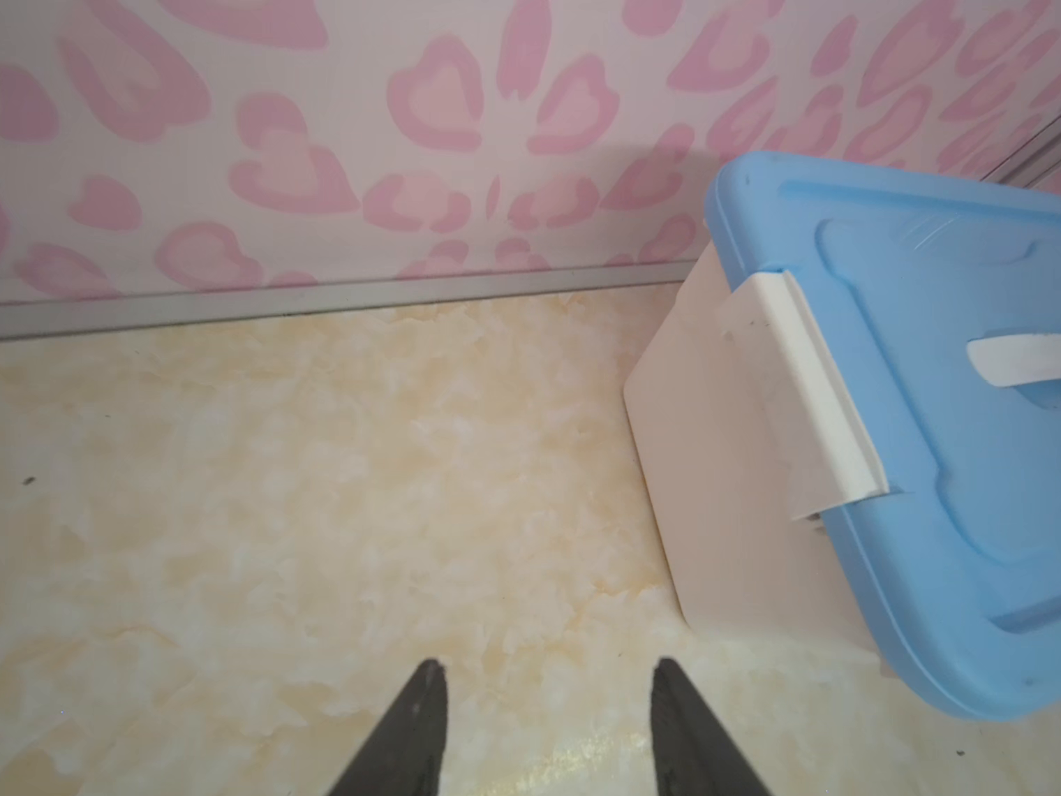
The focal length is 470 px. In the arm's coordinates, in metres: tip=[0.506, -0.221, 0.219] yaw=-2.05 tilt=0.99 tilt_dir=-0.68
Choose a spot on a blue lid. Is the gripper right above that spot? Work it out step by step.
Blue lid: pixel (1040, 554)
Going straight down, the gripper lands at: (438, 691)
Error right in the picture ≈ 0.210 m
Error up in the picture ≈ 0.041 m
Picture right, in the arm's axes = (cos(yaw), sin(yaw)) = (cos(-2.05), sin(-2.05)) = (-0.461, -0.887)
Picture up, in the arm's axes = (-sin(yaw), cos(yaw)) = (0.887, -0.461)
Move = error right × picture right + error up × picture up = 0.210 × (-0.461, -0.887) + 0.041 × (0.887, -0.461) = (-0.060, -0.205) m
New position = tip + move = (0.506, -0.221) + (-0.060, -0.205) = (0.446, -0.426) m
Length of the move = √((-0.060)² + (-0.205)²) = 0.214 m
Lined up (within 0.02 m)? 0.214 ≥ 0.02, so no
